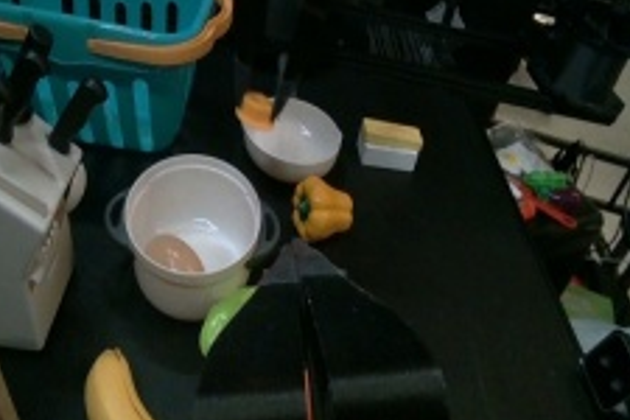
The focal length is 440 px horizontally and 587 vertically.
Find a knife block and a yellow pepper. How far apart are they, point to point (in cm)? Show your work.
Knife block: at (7, 225), depth ≈ 25.3 cm
Yellow pepper: at (320, 211), depth ≈ 41.5 cm
Gap in the image plane ≈ 19.4 cm
Depth gap = 41.5 - 25.3 = 16.2 cm
Distance = √(gap in the image plane² + depth gap²) = √(19.4² + 16.2²) = 25.3 cm
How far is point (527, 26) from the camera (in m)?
0.826
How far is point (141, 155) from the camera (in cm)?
45.8
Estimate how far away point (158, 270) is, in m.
0.319
